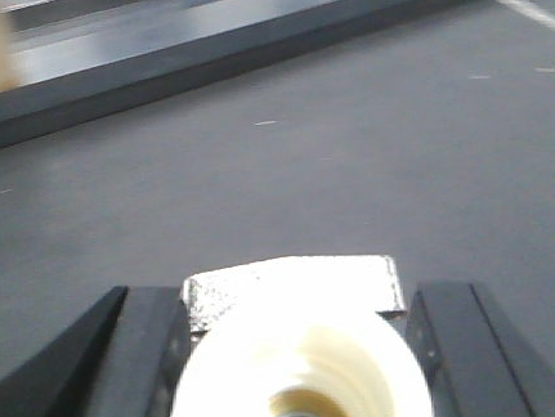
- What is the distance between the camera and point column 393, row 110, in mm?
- 803 millimeters
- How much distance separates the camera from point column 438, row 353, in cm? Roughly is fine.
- 10 centimeters
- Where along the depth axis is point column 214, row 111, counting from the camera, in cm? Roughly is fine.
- 82 centimeters
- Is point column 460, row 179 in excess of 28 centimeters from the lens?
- yes
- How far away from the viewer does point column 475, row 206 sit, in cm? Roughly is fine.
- 67 centimeters
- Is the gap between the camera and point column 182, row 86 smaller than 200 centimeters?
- yes
